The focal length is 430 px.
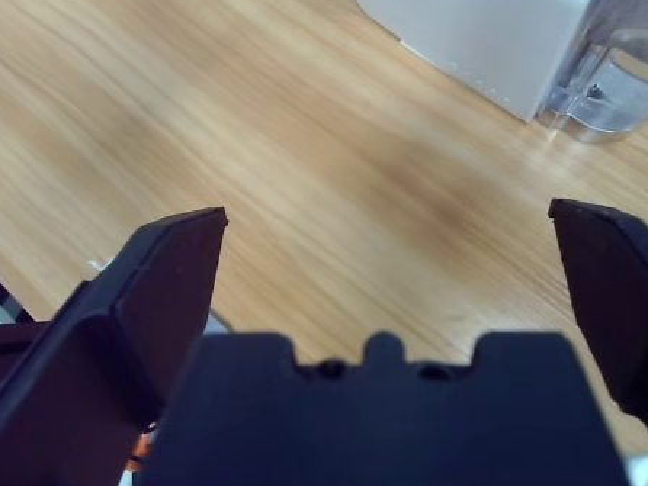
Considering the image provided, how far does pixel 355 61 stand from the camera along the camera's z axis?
1.172ft

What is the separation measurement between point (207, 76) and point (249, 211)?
0.427 ft

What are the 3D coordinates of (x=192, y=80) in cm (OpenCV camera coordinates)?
(-11.5, -14.4, 39.7)

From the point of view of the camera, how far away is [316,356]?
0.339 meters

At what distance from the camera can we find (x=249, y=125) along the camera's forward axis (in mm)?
377

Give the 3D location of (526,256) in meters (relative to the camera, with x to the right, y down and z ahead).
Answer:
(0.149, 0.010, 0.303)

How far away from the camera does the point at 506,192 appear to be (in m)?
0.312

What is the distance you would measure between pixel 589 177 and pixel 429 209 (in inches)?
4.74

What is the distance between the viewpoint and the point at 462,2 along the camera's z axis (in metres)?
0.240

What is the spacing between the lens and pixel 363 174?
0.344 meters

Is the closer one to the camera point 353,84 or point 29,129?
point 353,84

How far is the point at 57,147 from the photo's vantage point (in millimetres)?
427

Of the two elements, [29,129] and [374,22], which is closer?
[374,22]

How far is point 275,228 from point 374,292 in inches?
3.81

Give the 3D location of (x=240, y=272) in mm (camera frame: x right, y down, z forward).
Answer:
(-67, 23, 364)

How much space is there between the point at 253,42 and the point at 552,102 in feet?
0.839

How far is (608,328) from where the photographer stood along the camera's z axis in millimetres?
91

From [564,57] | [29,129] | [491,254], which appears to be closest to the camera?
[564,57]

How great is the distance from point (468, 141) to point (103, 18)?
36.2 centimetres

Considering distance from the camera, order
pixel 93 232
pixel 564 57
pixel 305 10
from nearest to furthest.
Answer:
pixel 564 57 < pixel 305 10 < pixel 93 232

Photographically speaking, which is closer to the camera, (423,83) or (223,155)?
(423,83)

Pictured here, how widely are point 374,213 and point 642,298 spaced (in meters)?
0.264

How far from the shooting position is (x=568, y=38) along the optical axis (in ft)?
0.661
